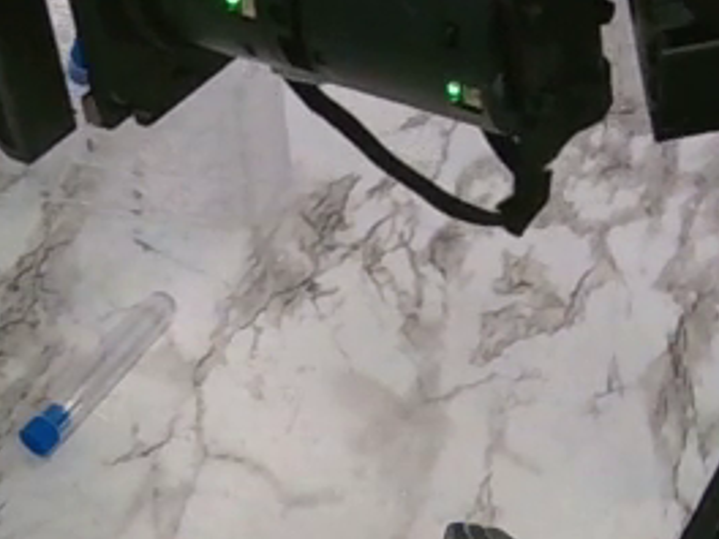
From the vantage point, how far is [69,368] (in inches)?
17.02

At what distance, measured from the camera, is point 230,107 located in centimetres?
52.8

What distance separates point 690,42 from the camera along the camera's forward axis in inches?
9.24

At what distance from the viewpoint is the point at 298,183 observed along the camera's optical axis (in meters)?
0.52

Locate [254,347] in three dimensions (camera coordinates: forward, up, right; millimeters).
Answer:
(470, -32, -43)

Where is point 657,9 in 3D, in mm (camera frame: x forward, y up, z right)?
(235, 48, 56)

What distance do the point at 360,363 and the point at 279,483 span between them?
0.07 meters

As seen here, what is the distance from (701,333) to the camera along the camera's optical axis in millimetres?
571

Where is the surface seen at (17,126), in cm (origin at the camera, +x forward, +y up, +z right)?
(31.9, 3.8, -9.3)

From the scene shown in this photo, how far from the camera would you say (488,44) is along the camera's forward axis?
245mm

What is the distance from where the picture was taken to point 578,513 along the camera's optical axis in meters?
0.49

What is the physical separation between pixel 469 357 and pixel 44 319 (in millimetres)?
180

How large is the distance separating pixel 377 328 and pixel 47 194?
0.14m

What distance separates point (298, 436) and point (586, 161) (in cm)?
22.9

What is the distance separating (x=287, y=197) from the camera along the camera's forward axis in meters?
0.51

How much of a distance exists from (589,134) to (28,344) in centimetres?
31.2

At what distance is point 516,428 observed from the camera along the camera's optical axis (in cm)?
49.9
